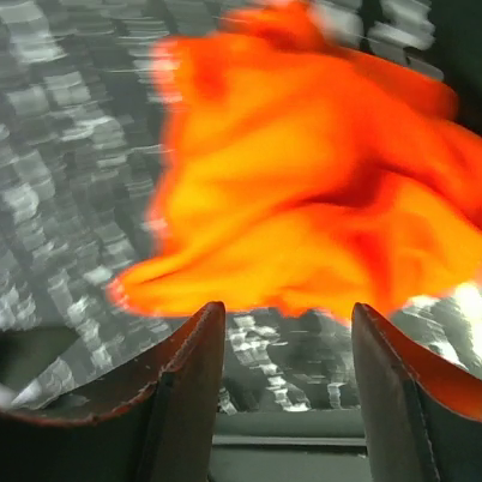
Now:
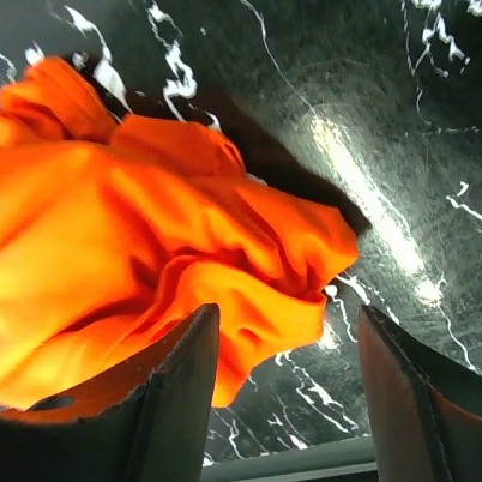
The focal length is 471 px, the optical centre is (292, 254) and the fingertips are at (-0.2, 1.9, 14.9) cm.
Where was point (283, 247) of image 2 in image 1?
[479, 187]
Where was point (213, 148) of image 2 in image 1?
[435, 93]
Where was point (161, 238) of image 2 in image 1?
[384, 151]
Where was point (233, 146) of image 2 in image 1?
[453, 96]
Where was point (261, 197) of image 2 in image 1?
[470, 142]
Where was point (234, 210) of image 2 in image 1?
[446, 146]
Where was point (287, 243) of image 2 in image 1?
out of view
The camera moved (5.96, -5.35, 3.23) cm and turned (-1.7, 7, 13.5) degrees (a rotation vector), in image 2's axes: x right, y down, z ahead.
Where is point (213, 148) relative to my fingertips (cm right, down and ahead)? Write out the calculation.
Match in image 1: (435, 93)
Lens distortion: small
Without the rotation = (435, 93) rotated by (1.7, -7, -13.5) degrees = (334, 59)
Disparity in x = 334 - 213 = 121 px
Pixels from centre = 334 - 292 = 42 px
Depth = (focal length * move right - pixels from centre * move ahead) / disparity = (471 * 5.96 - 42 * 3.23) / 121 = (2807.16 - 135.66) / 121 = 2671.5 / 121 = 22.1 cm
Right of the camera = (x - centre x) * depth / focal length = (213 - 292) * 22.1 / 471 = -3.7 cm
Down from the camera = (y - centre y) * depth / focal length = (148 - 254) * 22.1 / 471 = -5.0 cm
From the fingertips = (right, down, depth) - fingertips = (-3.7, -5.0, 22.1) - (-0.2, 1.9, 14.9) = (-3.5, -6.9, 7.2) cm
Between the fingers? no
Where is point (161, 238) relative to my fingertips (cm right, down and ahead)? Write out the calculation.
Match in image 1: (384, 151)
Lens distortion: small
Without the rotation = (384, 151) rotated by (1.7, -7, -13.5) degrees = (298, 126)
Disparity in x = 298 - 161 = 137 px
Pixels from centre = 298 - 292 = 6 px
Depth = (focal length * move right - pixels from centre * move ahead) / disparity = (471 * 5.96 - 6 * 3.23) / 137 = (2807.16 - 19.38) / 137 = 2787.78 / 137 = 20.3 cm
Right of the camera = (x - centre x) * depth / focal length = (161 - 292) * 20.3 / 471 = -5.6 cm
Down from the camera = (y - centre y) * depth / focal length = (238 - 254) * 20.3 / 471 = -0.7 cm
From the fingertips = (right, down, depth) - fingertips = (-5.6, -0.7, 20.3) - (-0.2, 1.9, 14.9) = (-5.4, -2.6, 5.4) cm
Between the fingers? no
